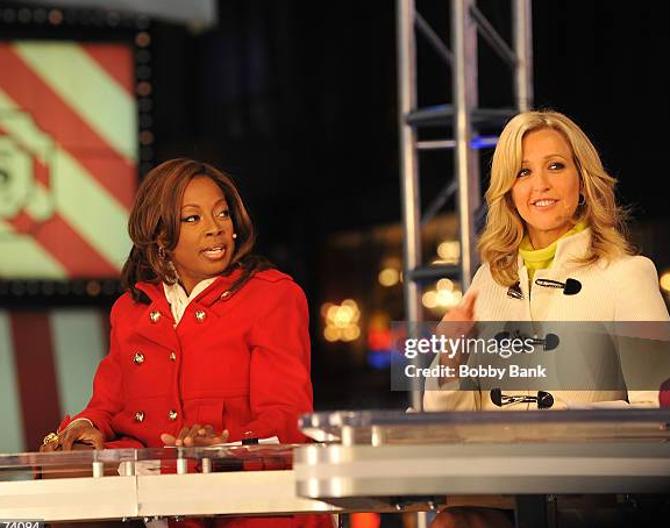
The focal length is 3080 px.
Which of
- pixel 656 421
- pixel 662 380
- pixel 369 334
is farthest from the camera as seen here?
pixel 369 334

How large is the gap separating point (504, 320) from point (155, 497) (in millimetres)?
731

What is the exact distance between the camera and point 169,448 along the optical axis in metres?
4.87

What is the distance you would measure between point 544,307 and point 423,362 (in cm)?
43

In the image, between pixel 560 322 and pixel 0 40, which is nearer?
pixel 560 322

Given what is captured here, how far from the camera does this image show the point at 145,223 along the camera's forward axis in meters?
6.41

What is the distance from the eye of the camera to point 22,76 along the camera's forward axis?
13.8 m

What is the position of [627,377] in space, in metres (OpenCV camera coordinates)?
(0.48, 0.19, 5.03)

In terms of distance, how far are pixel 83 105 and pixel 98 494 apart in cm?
928

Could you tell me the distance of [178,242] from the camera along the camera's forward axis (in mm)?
6323

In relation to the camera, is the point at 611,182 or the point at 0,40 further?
the point at 0,40

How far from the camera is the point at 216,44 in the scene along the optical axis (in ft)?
98.1

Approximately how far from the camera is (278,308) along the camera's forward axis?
6215 mm

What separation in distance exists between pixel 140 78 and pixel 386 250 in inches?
613

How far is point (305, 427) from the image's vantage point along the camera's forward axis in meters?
4.36

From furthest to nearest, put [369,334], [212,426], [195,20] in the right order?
[369,334]
[195,20]
[212,426]

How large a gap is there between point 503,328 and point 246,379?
1176mm

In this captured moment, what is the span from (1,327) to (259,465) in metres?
9.65

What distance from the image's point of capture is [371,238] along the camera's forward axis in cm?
2967

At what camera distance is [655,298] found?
17.4 ft

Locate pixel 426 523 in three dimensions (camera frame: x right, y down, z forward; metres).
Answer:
(0.32, 0.92, 10.88)

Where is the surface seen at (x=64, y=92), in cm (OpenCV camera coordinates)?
(-122, -77, 1390)

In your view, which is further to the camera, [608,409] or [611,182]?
[611,182]
